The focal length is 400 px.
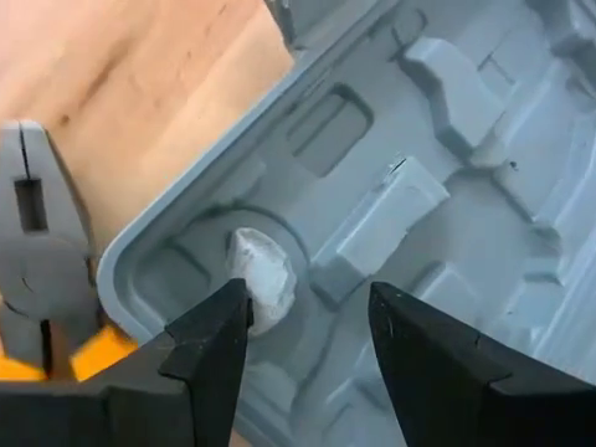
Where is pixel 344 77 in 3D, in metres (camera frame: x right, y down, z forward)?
(0.017, -0.053, 0.147)

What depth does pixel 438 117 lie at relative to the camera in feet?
0.52

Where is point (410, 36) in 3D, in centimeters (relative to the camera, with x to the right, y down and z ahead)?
(4.3, -7.2, 15.7)

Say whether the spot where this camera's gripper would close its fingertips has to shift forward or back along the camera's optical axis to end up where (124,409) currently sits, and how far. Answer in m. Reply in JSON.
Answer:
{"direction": "back", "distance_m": 0.072}

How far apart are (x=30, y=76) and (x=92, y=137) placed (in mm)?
25

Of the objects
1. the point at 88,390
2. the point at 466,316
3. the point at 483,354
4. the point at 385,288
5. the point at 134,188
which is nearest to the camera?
the point at 88,390

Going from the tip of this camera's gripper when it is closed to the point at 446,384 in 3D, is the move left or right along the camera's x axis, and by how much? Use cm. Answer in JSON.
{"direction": "right", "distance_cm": 2.2}

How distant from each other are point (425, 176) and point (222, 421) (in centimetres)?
10.8

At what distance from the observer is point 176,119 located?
128mm

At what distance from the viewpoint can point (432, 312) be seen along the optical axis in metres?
0.09

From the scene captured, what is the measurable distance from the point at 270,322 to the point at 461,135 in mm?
100

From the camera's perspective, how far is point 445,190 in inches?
5.89

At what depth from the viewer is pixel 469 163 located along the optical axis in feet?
0.52

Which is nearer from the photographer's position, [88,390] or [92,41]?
[88,390]

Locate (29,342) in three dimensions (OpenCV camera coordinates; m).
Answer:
(-0.070, 0.031, 0.099)

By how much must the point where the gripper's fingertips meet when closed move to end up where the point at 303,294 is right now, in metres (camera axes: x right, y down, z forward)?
(-0.001, 0.003, 0.021)

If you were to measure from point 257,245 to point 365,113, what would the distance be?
65mm

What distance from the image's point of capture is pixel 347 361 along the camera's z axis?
0.13m

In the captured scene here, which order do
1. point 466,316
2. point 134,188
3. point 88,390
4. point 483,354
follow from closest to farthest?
point 88,390
point 483,354
point 134,188
point 466,316

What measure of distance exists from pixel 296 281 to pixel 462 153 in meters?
0.08

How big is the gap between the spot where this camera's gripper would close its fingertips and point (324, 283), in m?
0.02

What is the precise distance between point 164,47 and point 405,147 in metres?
0.09

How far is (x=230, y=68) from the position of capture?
0.14 m

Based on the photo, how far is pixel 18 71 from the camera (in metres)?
0.11

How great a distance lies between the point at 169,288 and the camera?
0.12m

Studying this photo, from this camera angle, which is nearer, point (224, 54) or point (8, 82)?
point (8, 82)
